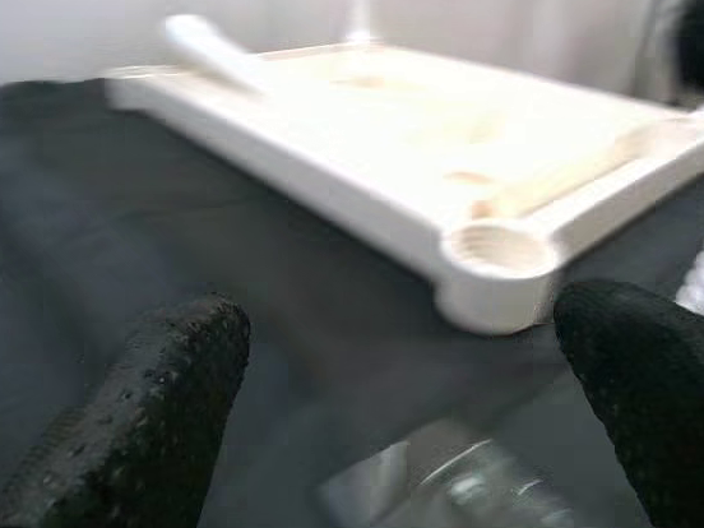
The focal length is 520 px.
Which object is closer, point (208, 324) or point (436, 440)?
point (208, 324)

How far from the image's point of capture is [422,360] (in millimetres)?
258

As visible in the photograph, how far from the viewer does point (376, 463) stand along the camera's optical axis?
0.21 metres

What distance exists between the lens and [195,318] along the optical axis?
0.08m

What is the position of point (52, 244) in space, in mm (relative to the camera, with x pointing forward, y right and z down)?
(353, -199, -13)

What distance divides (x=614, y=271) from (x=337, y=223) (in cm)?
18.2

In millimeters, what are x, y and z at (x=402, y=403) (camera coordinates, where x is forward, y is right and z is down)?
(235, 23, 63)

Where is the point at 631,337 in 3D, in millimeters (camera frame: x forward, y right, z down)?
(77, 42, 11)

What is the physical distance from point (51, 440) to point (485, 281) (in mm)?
231

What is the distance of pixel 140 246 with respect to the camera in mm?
350

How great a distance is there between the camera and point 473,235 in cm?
29.0

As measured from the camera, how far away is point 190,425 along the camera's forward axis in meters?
0.07

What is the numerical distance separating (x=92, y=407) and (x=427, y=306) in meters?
0.24

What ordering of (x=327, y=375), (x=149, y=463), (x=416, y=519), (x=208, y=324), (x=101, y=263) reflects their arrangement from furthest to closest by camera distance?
(x=101, y=263), (x=327, y=375), (x=416, y=519), (x=208, y=324), (x=149, y=463)

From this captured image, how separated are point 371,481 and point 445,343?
90 millimetres

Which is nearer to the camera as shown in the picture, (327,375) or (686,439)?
(686,439)

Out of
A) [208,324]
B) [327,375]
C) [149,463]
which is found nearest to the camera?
[149,463]

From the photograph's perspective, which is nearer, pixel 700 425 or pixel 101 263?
pixel 700 425

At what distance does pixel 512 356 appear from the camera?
259 millimetres

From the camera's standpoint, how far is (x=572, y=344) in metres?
0.09

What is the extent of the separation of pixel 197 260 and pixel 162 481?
0.28m

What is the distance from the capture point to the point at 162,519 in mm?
64
